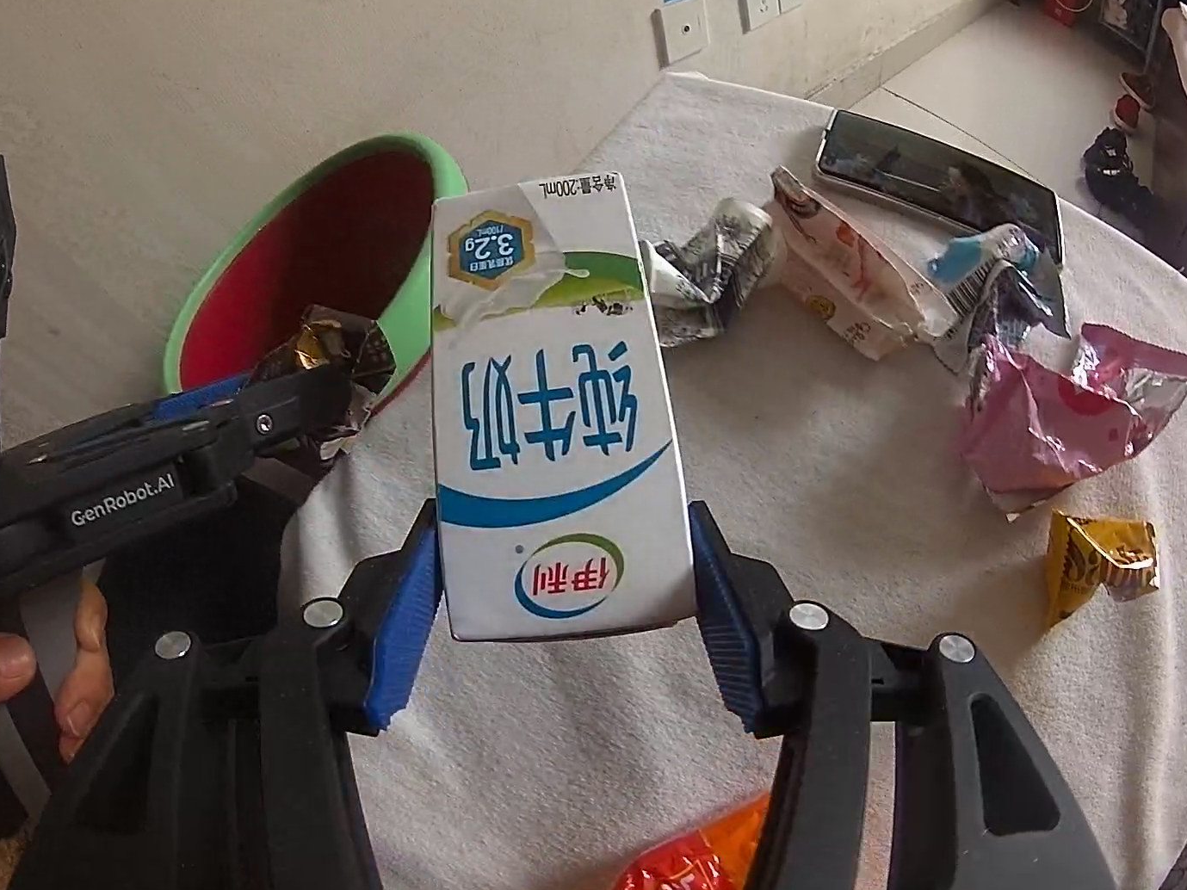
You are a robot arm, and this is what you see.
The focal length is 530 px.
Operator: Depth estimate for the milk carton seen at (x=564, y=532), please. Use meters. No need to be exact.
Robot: about 0.10 meters
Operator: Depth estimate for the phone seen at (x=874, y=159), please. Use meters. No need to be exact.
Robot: about 0.25 meters
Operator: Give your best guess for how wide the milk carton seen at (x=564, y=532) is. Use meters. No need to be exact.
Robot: about 0.05 meters
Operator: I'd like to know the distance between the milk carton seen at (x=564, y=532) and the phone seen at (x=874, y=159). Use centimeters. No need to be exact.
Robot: about 28 centimeters
